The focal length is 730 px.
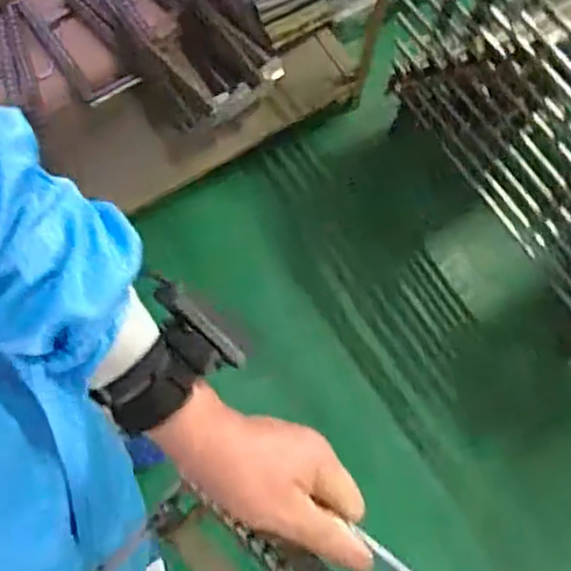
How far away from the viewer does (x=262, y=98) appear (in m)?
1.440

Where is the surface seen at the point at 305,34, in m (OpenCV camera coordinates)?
(0.045, -0.556, 1.571)

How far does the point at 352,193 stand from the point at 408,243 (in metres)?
0.164

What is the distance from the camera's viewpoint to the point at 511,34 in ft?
3.938

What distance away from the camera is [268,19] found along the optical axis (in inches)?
58.22

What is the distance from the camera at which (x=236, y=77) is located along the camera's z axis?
57.44 inches

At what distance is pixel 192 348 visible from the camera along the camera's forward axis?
46.9cm

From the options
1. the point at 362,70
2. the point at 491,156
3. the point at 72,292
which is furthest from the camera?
the point at 362,70

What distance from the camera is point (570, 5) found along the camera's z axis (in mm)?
1215

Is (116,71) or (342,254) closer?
(116,71)

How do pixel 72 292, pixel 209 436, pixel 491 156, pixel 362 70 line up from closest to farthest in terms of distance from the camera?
pixel 72 292, pixel 209 436, pixel 491 156, pixel 362 70

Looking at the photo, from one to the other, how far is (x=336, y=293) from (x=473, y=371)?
0.338 m

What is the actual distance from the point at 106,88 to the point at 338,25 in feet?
1.869

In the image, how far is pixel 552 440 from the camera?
5.459 feet

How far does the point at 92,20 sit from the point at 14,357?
1.248 m

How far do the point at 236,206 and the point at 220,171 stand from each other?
0.300 feet

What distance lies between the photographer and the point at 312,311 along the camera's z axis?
5.625ft

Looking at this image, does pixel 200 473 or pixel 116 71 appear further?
pixel 116 71

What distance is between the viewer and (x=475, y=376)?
1722 mm

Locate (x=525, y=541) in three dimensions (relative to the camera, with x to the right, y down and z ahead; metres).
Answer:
(0.473, 0.500, 1.666)

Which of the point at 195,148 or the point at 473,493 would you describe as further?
the point at 473,493

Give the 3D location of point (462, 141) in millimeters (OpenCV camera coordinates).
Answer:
(329, -276, 1399)

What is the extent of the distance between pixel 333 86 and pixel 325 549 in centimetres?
127.5
